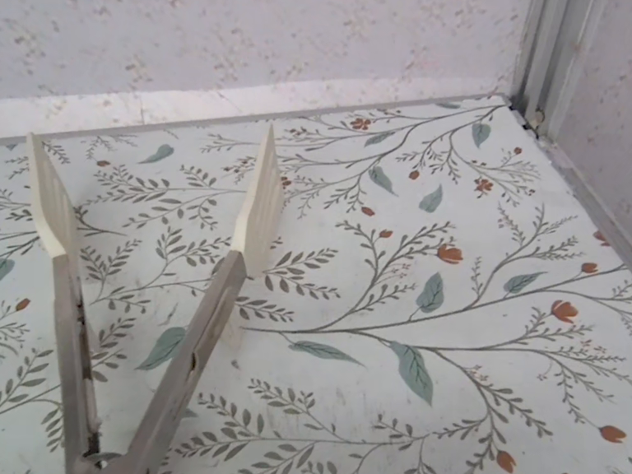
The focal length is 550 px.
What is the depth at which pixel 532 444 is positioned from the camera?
0.25m

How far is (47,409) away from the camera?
266mm

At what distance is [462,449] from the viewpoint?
0.807 ft

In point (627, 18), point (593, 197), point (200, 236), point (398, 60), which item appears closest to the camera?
point (200, 236)

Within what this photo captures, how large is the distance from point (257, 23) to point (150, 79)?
0.10 m

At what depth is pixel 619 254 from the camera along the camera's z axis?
1.109 feet

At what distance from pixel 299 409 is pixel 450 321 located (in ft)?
0.32

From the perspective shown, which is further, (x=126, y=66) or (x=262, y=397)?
(x=126, y=66)

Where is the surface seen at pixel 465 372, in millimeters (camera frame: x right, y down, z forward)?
(79, 67, 278)

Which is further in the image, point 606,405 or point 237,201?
point 237,201

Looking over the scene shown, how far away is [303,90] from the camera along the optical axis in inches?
19.52

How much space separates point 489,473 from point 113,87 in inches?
15.54

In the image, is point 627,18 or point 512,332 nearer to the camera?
point 512,332

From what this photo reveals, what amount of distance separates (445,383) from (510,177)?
0.18 metres

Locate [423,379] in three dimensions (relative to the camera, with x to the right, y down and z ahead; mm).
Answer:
(56, 70, 275)

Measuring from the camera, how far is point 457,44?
0.50m

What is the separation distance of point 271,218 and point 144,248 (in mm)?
80

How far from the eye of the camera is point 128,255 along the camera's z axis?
1.125 feet

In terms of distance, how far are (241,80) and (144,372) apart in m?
0.28

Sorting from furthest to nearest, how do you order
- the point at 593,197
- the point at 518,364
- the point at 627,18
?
1. the point at 593,197
2. the point at 627,18
3. the point at 518,364

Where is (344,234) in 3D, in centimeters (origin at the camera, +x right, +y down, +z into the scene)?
(1.9, 0.1, 35.5)

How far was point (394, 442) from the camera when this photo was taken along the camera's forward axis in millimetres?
250

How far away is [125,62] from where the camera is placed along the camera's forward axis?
46.2 cm
